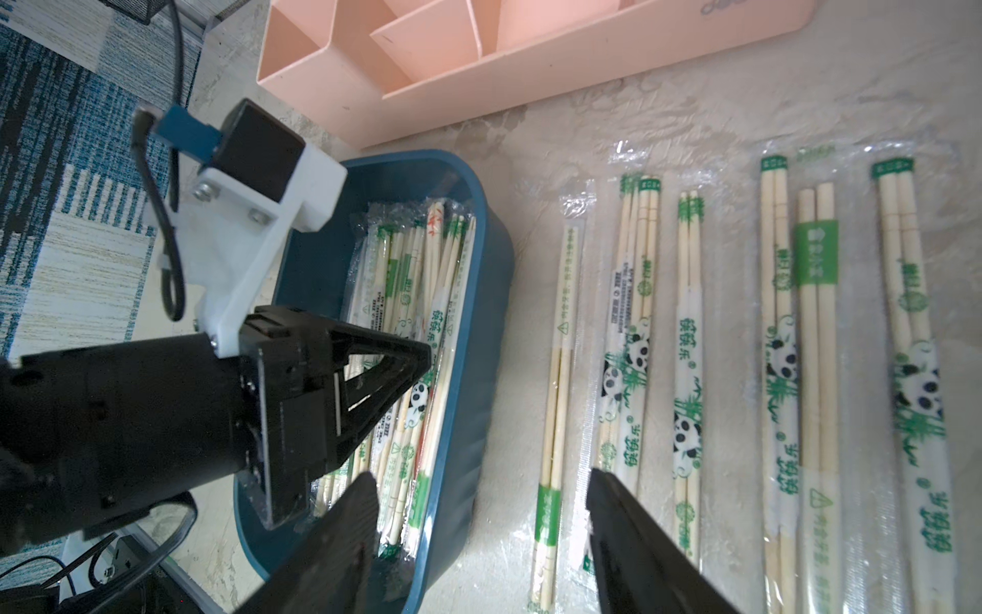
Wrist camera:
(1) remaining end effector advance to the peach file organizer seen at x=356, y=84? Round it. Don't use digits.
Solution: twenty-two centimetres
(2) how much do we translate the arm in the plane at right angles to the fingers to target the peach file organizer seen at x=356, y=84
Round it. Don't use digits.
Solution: left nine centimetres / up eleven centimetres
